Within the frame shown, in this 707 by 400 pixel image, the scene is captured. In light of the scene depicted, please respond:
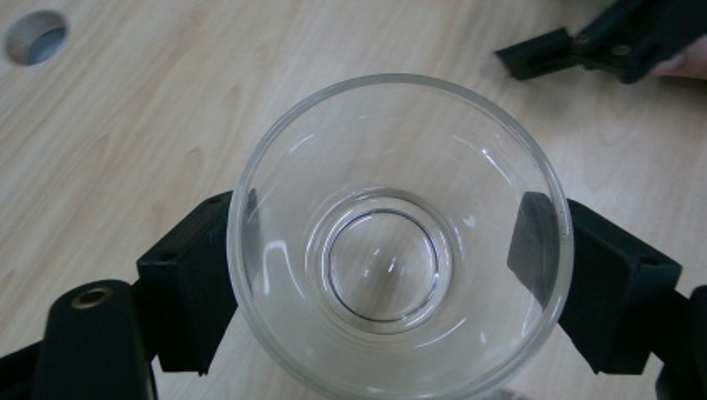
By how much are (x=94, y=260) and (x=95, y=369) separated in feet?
0.67

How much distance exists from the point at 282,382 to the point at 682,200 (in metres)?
0.24

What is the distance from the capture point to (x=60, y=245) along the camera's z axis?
21.9 centimetres

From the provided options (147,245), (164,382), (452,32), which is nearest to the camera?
(164,382)

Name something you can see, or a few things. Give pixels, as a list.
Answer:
- clear drinking glass (401, 250)

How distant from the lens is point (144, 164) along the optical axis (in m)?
0.23

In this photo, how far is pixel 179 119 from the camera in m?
0.24

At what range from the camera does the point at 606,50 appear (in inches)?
6.77

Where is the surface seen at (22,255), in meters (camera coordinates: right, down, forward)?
(-0.202, 0.034, 0.219)

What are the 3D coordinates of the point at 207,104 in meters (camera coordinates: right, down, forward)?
(-0.097, -0.064, 0.239)

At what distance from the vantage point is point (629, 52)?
164 millimetres

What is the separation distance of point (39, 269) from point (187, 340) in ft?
0.70

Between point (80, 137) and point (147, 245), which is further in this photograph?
point (80, 137)

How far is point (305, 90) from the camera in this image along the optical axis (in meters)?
0.23

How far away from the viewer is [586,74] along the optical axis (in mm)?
221

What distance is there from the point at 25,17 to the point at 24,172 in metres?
0.13

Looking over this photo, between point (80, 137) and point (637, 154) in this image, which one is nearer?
point (637, 154)

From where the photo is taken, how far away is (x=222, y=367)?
0.627 feet
